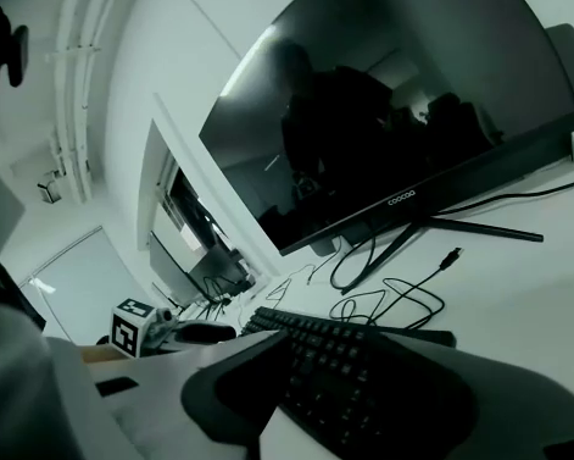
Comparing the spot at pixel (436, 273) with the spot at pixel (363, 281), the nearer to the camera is the spot at pixel (436, 273).
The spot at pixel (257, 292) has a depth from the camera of 720 millimeters.
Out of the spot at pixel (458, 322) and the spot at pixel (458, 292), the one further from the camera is the spot at pixel (458, 292).
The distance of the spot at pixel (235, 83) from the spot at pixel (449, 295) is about 492 millimeters.
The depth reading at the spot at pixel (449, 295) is 161 millimeters.
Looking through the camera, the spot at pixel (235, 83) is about 312 millimeters away.
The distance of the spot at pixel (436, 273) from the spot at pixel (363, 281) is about 136 millimeters.
